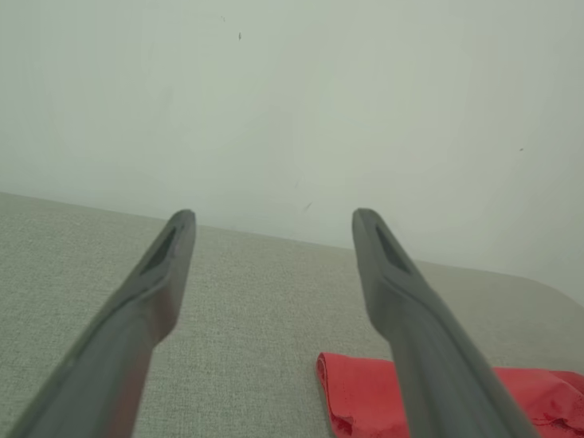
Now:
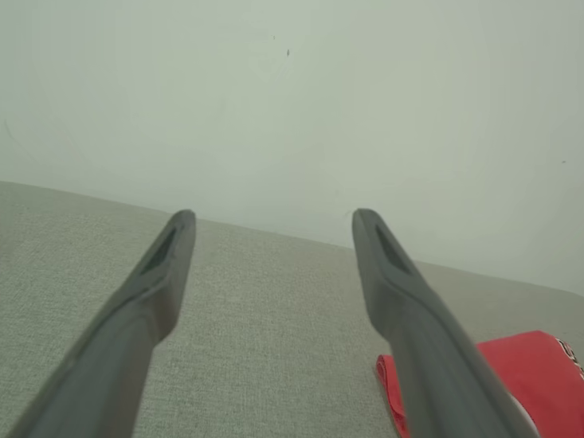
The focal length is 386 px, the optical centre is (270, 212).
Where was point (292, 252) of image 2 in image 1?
[246, 251]
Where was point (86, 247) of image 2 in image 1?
[7, 255]
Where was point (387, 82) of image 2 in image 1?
[344, 69]
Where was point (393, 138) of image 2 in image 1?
[351, 127]
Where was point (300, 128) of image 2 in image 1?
[255, 118]
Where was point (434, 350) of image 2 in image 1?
on the gripper
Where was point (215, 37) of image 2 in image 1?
[159, 20]
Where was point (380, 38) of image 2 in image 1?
[336, 23]
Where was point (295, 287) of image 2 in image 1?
[246, 290]
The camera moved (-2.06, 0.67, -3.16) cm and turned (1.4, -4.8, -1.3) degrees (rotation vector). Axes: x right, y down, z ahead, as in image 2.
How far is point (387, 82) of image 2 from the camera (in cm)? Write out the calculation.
In image 1: (344, 69)
Lens distortion: small
Corrected for the turn = (344, 69) rotated by (-1.4, 4.8, 1.3) degrees = (381, 79)
Shift in x = 381 - 387 = -6 px, too small to triangulate
Estimated depth ~ 64.1 cm
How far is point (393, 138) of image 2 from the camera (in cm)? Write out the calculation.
In image 1: (351, 127)
Lens distortion: small
Corrected for the turn = (351, 127) rotated by (-1.4, 4.8, 1.3) degrees = (387, 137)
Shift in x = 387 - 393 = -6 px, too small to triangulate
Estimated depth ~ 67.5 cm
